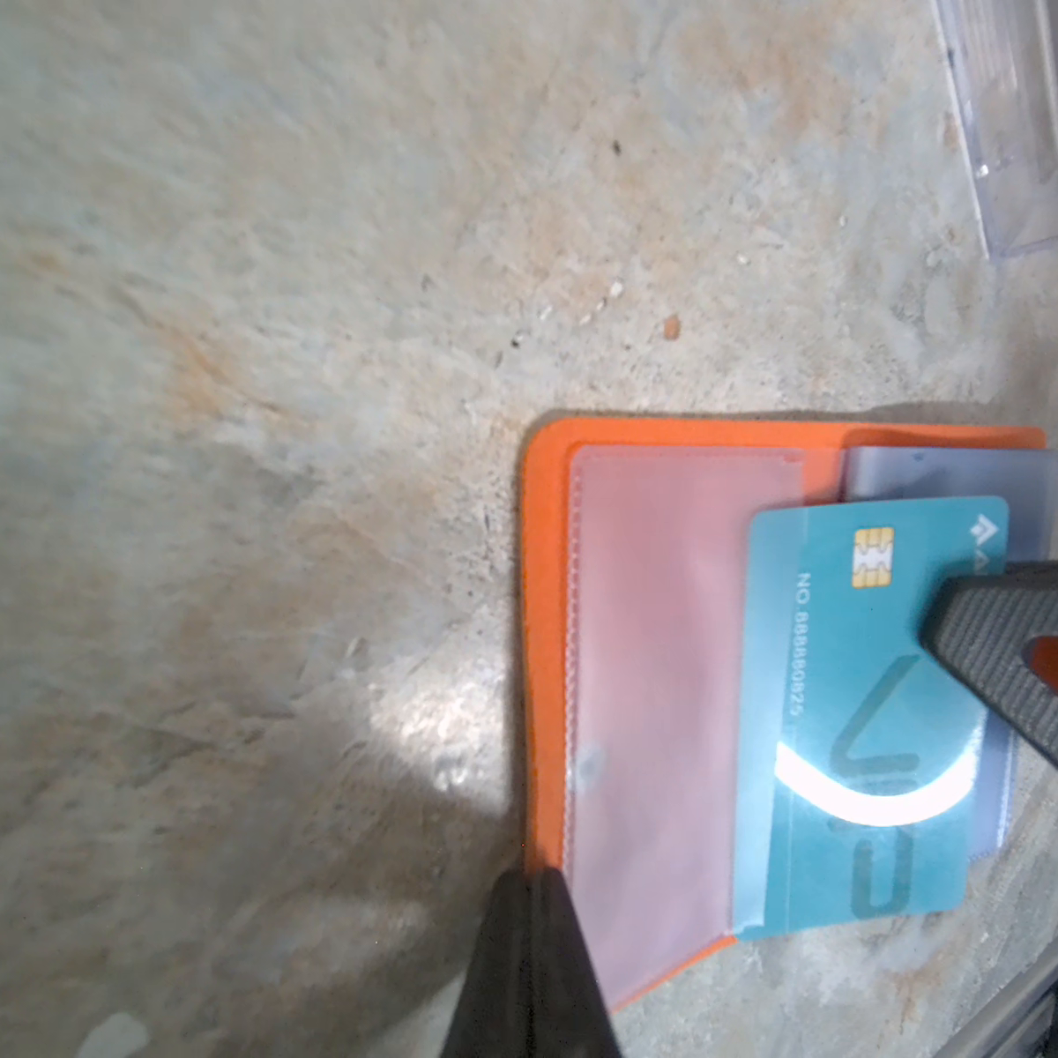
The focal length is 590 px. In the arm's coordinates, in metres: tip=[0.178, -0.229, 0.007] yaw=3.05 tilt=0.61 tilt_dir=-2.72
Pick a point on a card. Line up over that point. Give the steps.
Card: pixel (865, 715)
Where the gripper would land: (509, 890)
Error right in the picture ≈ 0.074 m
Error up in the picture ≈ 0.018 m
Picture right, in the arm's axes = (cos(yaw), sin(yaw)) = (cos(3.05), sin(3.05)) = (-0.996, 0.091)
Picture up, in the arm's axes = (-sin(yaw), cos(yaw)) = (-0.091, -0.996)
Move = error right * picture right + error up * picture up = 0.074 * (-0.996, 0.091) + 0.018 * (-0.091, -0.996) = (-0.075, -0.011) m
Target = tip + move = (0.178, -0.229) + (-0.075, -0.011) = (0.103, -0.240) m
Distance to move = sqrt((-0.075)^2 + (-0.011)^2) = 0.076 m
Lined up to begin with (within 0.02 m)? 0.076 >= 0.02, so no
